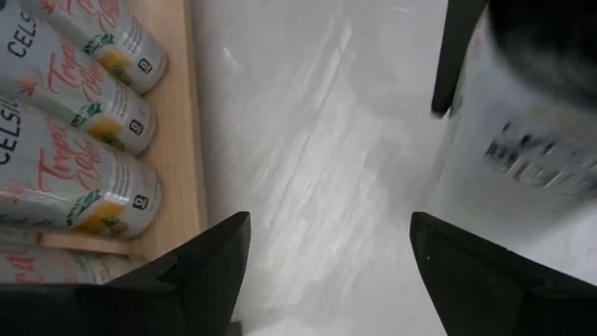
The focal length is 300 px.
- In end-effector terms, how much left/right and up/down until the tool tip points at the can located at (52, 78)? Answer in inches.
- 5.4 inches left; 1.9 inches up
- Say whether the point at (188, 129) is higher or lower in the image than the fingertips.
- higher
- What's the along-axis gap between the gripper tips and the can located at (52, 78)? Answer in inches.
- about 2.4 inches
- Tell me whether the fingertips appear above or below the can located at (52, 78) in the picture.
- below
